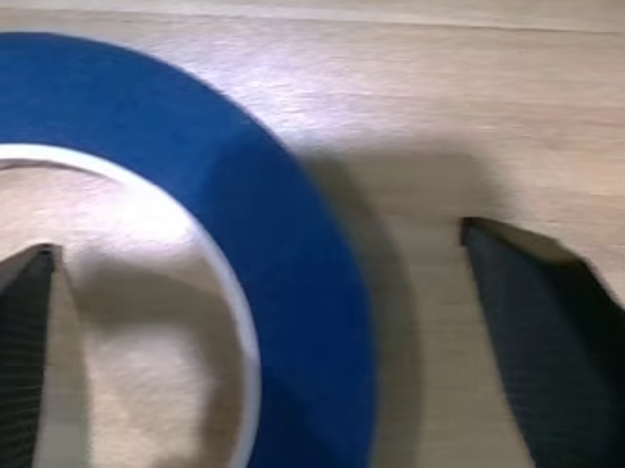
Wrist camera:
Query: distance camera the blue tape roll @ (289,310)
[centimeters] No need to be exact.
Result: ~14 cm
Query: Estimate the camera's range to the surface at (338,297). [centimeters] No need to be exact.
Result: ~14 cm
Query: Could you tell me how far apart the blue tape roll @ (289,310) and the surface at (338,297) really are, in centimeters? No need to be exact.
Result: ~1 cm
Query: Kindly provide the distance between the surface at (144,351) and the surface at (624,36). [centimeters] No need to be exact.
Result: ~11 cm
